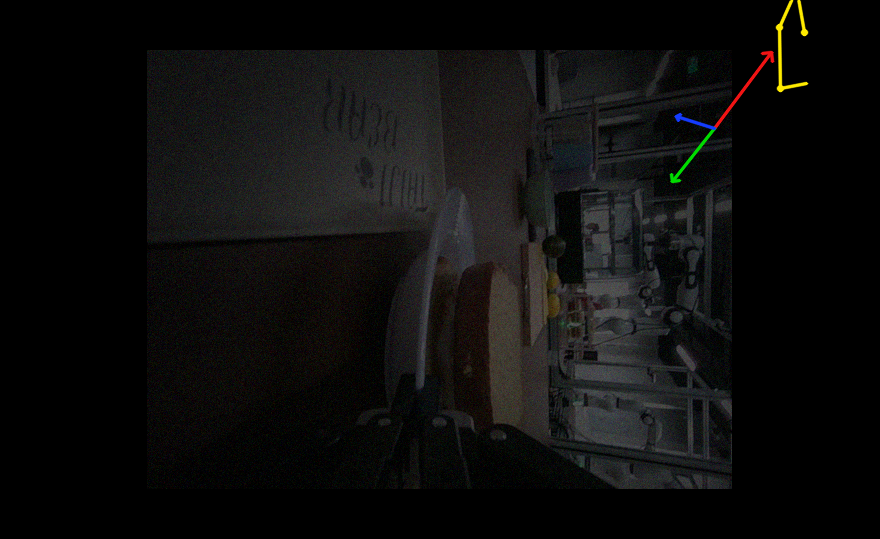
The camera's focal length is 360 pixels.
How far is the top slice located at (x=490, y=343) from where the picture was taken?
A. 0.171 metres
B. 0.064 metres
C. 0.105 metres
A
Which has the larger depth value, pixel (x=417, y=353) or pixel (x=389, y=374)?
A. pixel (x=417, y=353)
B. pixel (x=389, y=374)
B
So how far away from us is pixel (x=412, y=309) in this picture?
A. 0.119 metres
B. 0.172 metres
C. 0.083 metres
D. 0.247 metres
B
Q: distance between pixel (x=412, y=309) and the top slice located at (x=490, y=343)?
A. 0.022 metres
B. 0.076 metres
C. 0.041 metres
C
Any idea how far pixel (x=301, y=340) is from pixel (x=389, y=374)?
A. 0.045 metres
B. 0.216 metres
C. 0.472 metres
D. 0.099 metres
A
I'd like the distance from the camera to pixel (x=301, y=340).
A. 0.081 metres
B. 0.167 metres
B
